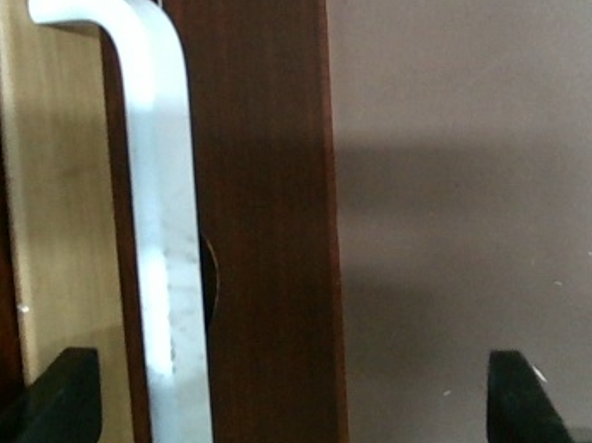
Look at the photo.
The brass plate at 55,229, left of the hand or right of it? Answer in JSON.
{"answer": "left"}
